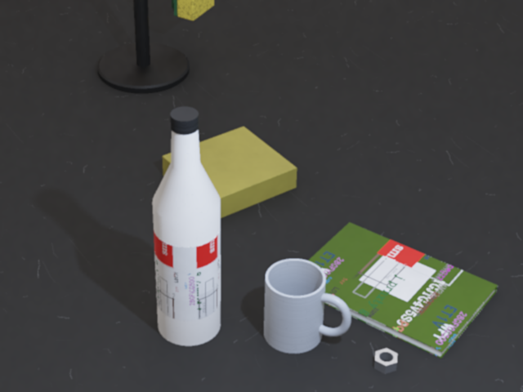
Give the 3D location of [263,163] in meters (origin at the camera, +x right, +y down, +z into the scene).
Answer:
(0.003, -0.046, 1.596)

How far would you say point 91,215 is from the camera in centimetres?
154.9

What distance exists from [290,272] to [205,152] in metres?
0.328

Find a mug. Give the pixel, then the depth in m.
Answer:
[298, 314], 1.301 m

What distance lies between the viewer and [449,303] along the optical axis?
1.399 metres

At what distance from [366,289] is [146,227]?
1.043ft

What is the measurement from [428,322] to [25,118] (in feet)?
2.413

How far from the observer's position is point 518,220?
5.114ft

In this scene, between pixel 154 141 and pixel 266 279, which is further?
pixel 154 141

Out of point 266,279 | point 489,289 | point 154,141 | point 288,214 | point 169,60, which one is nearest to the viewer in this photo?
point 266,279

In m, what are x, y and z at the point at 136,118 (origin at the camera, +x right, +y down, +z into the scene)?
(-0.195, -0.121, 1.754)

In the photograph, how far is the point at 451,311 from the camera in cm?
138.7

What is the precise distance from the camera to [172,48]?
1.909 m

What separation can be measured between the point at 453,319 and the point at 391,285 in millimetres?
93

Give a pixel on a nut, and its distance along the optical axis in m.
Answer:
(386, 365), 1.305 m

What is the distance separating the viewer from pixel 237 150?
5.322ft

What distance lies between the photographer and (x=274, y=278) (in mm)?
1342

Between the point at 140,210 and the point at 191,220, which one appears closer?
the point at 191,220

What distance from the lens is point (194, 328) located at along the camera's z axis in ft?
4.361
